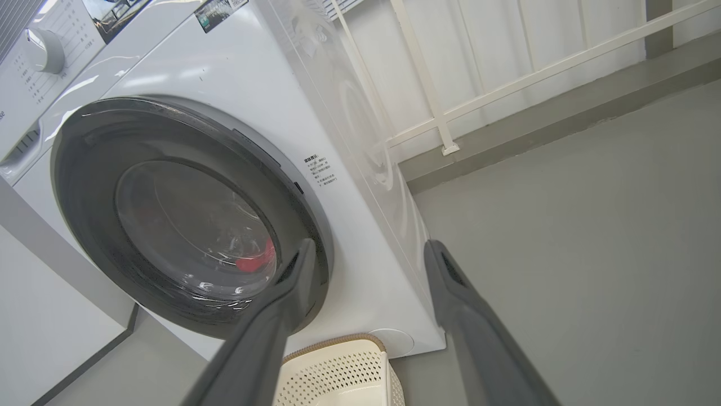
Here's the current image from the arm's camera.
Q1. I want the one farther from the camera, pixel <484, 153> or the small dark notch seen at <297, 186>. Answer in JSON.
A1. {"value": "pixel <484, 153>"}

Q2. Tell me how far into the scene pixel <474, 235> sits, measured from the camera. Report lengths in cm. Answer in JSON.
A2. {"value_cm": 88.3}

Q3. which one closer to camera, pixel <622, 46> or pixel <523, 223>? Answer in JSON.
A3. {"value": "pixel <523, 223>"}

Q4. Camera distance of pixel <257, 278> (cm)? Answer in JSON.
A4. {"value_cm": 57.9}

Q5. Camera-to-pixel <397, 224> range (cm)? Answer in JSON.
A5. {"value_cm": 55.5}

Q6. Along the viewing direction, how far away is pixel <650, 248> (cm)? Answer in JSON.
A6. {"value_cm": 57.3}

